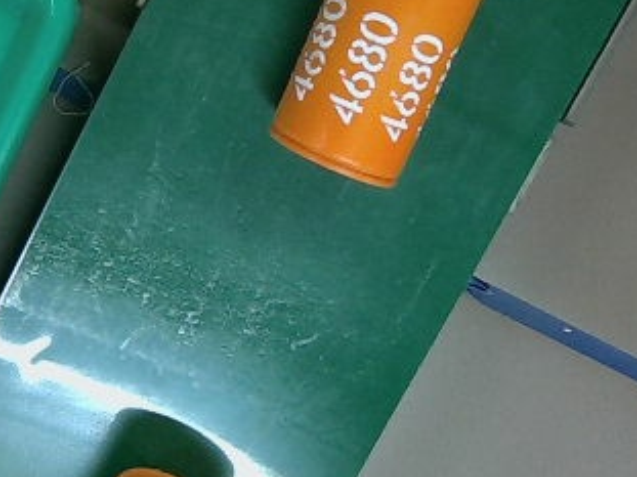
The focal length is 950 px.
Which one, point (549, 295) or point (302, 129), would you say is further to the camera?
point (549, 295)

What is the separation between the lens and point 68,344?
343 millimetres

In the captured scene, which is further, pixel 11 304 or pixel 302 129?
pixel 11 304

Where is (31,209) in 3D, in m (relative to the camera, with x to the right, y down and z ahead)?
(-0.119, -0.012, 0.397)

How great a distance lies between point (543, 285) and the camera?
0.44 meters

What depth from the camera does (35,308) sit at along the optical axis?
0.34m

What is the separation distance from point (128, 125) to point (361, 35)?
86mm

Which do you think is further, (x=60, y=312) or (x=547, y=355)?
(x=547, y=355)

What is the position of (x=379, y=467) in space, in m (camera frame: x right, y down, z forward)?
(0.029, 0.107, 0.452)

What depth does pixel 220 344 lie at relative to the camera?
0.35m

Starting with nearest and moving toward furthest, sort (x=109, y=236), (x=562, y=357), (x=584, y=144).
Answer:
(x=109, y=236)
(x=584, y=144)
(x=562, y=357)

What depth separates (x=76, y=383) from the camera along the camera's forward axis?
0.35m

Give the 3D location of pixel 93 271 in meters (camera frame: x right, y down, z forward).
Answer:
(-0.079, 0.011, 0.336)

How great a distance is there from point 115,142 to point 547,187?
0.20m

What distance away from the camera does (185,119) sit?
0.33m

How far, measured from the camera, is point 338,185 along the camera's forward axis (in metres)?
0.34

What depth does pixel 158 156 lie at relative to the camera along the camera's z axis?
328 millimetres

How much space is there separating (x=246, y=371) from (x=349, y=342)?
0.129ft

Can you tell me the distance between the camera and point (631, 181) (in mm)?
429

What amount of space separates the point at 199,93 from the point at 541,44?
0.12m

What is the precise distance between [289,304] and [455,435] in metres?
0.15

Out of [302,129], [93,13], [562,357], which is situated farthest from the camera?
[562,357]

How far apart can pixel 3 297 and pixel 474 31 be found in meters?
0.19
